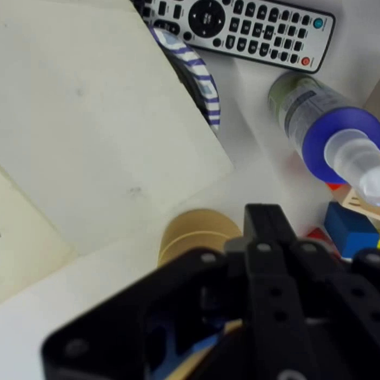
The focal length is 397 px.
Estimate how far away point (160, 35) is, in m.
0.313
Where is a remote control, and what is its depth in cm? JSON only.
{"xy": [251, 28], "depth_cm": 33.0}
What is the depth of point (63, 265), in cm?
39.8
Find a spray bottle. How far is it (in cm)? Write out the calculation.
Pixel: (316, 120)
Opposite edges: (314, 176), (357, 107)
Apparent size = sqrt((357 - 314)^2 + (176 - 107)^2) = 81 px
Real size ≈ 5.3 cm
Depth = focal length * real size / apparent size = 397 * 5.3 / 81 = 26.0 cm
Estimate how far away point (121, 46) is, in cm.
31.4
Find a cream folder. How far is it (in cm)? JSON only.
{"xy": [73, 109], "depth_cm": 33.0}
